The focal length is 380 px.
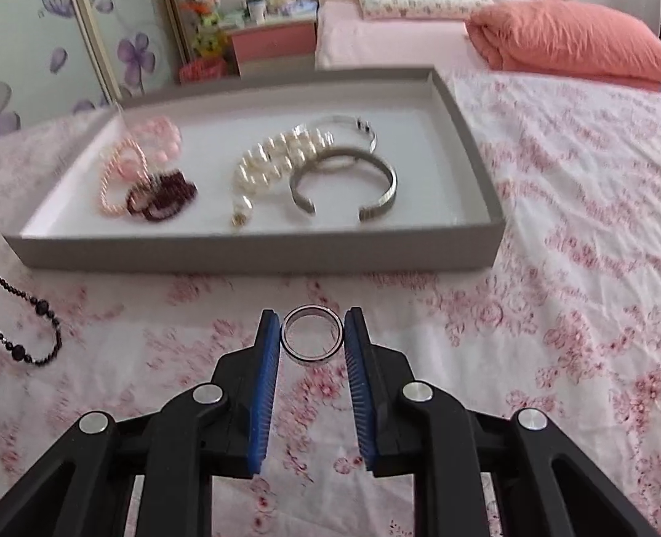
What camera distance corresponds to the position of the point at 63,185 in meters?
0.260

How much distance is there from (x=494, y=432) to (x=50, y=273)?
27.4cm

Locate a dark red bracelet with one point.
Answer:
(165, 198)

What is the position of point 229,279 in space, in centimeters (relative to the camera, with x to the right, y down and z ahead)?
(-5.4, 0.6, 20.2)

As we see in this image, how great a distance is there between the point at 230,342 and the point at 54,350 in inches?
4.44

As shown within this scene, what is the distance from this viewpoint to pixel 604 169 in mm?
235

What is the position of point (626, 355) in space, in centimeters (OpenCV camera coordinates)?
(14.9, 4.9, 14.5)

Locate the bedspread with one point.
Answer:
[621, 257]

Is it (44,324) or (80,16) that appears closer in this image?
(44,324)

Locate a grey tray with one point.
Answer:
[252, 254]

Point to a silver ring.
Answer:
(312,336)

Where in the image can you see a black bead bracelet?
(36, 324)

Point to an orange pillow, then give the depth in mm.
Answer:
(578, 38), 767 mm

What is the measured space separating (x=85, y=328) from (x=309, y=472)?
0.487 ft

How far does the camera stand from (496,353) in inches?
6.31

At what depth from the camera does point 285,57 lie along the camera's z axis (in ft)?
5.523

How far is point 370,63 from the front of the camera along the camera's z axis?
109.7cm

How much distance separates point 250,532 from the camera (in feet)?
0.392

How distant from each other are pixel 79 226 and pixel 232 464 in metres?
0.256

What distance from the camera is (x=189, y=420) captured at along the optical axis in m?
0.069

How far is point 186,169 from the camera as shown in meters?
0.273

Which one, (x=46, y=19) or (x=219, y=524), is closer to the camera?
(x=219, y=524)
